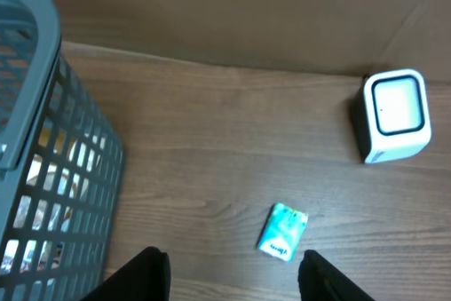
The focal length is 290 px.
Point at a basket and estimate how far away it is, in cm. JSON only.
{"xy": [24, 89], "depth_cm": 22.0}
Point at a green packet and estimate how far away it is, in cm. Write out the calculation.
Pixel: (285, 227)
Opposite edges: (273, 256), (292, 208)
Size in the image = √((292 − 273)² + (256 − 208)²) = 52 px
True size ≈ 7.5 cm
Depth = focal length × true size ÷ size in the image = 290 × 7.5 ÷ 52 = 41.8 cm
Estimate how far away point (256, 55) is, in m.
0.518
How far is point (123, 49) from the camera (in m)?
0.562
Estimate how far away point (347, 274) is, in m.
0.426
